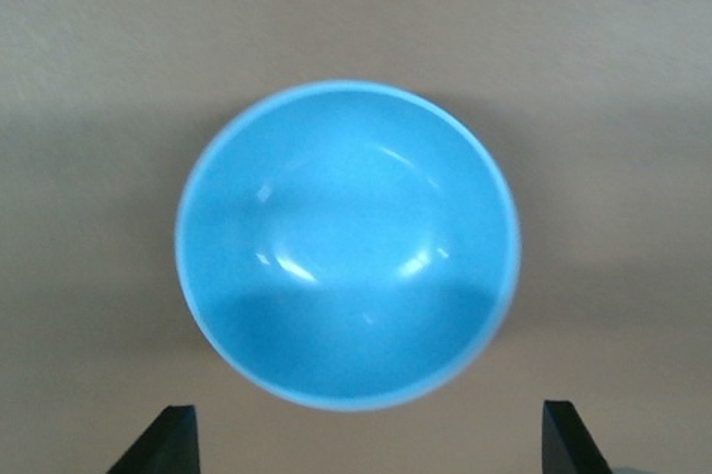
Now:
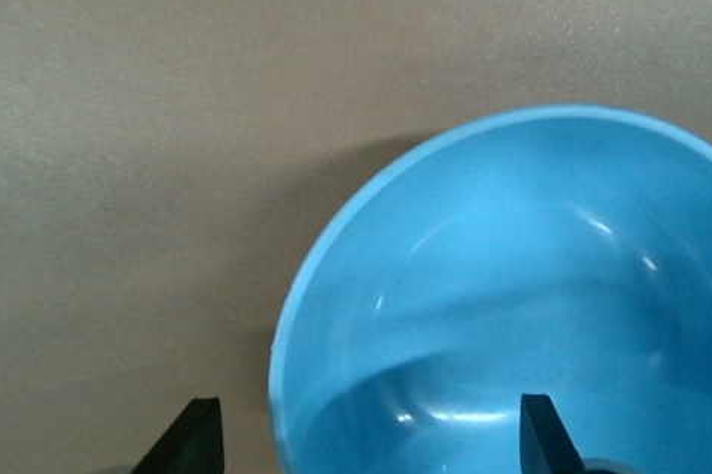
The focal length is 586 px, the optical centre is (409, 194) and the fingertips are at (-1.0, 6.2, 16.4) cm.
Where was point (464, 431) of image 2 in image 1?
[302, 282]
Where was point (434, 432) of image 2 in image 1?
[284, 278]
